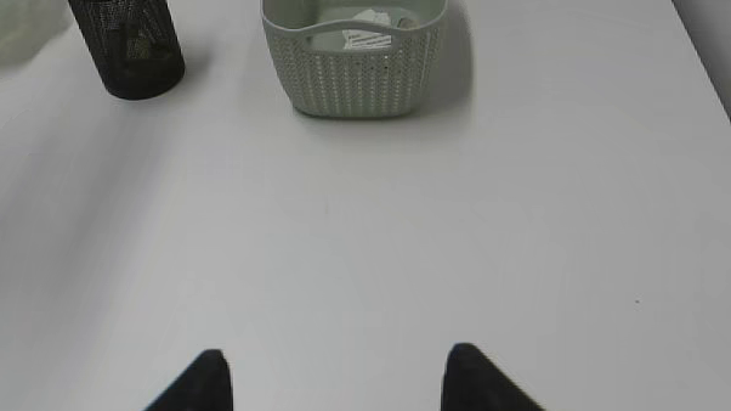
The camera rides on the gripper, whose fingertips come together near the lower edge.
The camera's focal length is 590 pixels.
Operator: Work out how the tool tip must move in its own frame to touch the basket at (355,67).
[A] 2 cm right / 2 cm down / 39 cm forward
[B] 2 cm right / 2 cm up / 39 cm forward
[C] 2 cm left / 2 cm up / 39 cm forward
[D] 2 cm left / 2 cm down / 39 cm forward
Robot: B
